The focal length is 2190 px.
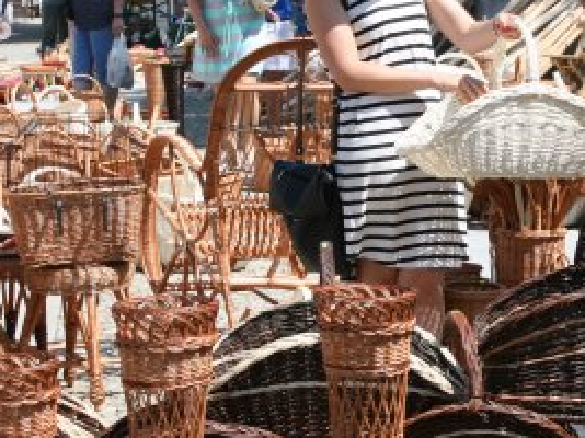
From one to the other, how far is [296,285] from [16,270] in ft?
3.64

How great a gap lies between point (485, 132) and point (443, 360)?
2.54 feet

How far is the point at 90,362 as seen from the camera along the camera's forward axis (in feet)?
24.8

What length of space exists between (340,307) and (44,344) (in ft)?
10.2

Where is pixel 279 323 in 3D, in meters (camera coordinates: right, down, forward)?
(-0.04, 0.30, 6.22)

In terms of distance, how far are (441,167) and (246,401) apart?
0.86 m

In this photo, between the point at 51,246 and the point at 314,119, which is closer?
the point at 51,246

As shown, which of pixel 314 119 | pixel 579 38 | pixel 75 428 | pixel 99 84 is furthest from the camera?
pixel 99 84

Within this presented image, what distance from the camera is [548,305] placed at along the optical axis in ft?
20.1

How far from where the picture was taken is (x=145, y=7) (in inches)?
1032

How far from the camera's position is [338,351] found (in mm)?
5080

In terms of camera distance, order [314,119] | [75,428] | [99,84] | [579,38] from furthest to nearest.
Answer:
[99,84] → [579,38] → [314,119] → [75,428]

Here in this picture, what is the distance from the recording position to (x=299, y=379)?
5.81 m

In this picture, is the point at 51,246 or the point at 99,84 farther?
the point at 99,84

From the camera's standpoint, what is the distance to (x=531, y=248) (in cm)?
731

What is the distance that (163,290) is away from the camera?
7.96 metres

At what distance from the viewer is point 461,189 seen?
6395mm

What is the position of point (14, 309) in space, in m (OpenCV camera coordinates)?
(-1.02, 0.34, 8.15)

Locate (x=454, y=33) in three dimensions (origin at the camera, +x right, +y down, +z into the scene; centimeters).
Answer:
(47, -53, 628)

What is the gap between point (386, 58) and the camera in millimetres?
6151

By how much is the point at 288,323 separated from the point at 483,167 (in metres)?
0.72

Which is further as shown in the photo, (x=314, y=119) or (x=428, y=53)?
(x=314, y=119)

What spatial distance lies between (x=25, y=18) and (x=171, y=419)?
3245cm
